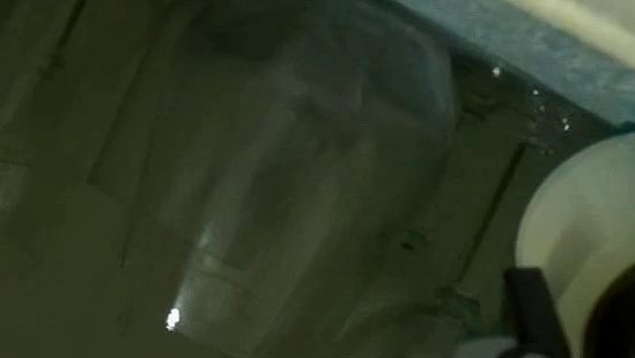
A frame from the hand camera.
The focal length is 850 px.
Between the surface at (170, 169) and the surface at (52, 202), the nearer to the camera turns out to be the surface at (170, 169).
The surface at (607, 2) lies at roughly 12 cm from the camera.
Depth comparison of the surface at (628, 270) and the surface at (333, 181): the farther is the surface at (333, 181).
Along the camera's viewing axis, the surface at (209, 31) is 26 cm out.
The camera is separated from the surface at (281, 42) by 25 cm.
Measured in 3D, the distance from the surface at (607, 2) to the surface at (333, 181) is 13 cm.
